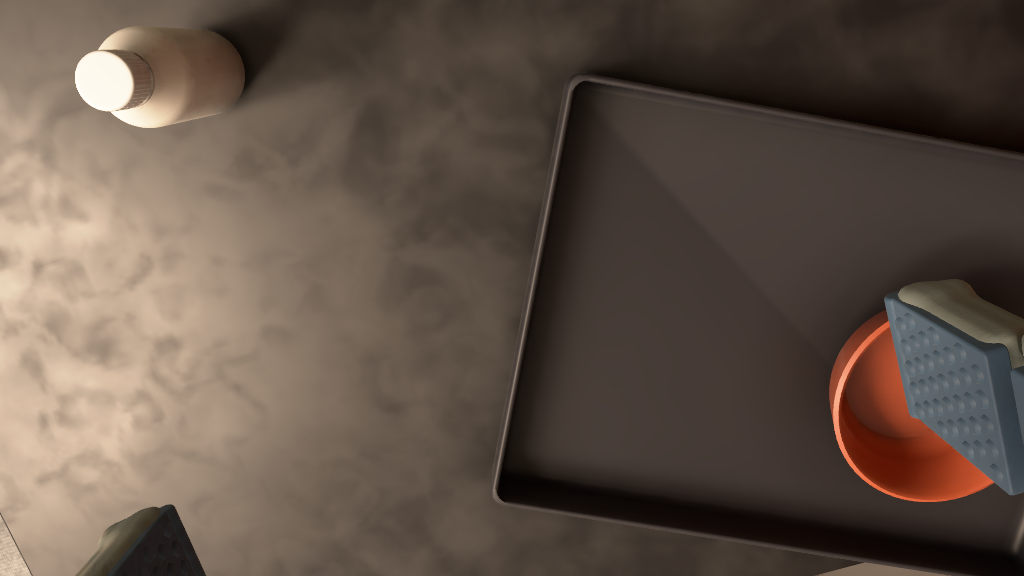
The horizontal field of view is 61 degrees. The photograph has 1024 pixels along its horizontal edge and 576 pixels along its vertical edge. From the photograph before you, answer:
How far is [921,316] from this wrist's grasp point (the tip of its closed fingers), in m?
0.073

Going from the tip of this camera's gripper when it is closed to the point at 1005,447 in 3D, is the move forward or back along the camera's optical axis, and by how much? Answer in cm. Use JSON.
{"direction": "back", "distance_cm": 3.8}

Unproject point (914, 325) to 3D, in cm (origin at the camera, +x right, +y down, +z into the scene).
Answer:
(6.8, 0.6, 14.8)

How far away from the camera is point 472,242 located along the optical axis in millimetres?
446

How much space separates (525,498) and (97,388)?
234 mm

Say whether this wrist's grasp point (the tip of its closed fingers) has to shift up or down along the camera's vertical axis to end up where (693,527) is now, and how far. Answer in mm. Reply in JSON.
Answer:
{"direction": "down", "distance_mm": 93}

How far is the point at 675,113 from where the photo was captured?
42.7 centimetres

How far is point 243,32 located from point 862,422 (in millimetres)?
370

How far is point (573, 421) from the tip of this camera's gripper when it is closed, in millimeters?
306

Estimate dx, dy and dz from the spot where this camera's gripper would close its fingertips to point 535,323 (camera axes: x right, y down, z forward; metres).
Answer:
(0.008, -0.014, 0.287)

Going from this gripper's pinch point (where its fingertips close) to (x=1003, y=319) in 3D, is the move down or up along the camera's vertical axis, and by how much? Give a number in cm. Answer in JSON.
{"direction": "up", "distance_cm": 2.8}

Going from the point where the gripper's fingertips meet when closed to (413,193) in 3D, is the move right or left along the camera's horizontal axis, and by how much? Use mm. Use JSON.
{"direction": "left", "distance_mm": 54}

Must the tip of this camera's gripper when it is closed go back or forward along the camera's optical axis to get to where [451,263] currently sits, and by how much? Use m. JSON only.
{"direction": "forward", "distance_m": 0.282}

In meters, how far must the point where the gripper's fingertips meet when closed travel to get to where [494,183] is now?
0.284

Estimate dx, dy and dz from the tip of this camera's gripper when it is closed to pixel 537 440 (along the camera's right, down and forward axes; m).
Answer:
(0.009, 0.050, 0.305)

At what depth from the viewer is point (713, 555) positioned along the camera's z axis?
49.4 centimetres

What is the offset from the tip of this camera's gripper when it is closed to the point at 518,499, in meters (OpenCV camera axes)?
(-0.001, 0.078, 0.289)

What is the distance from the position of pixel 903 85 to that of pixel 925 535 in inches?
9.74

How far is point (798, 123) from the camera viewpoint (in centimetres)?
42.7

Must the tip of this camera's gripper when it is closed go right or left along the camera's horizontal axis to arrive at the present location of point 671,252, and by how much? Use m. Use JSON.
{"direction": "right", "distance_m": 0.077}
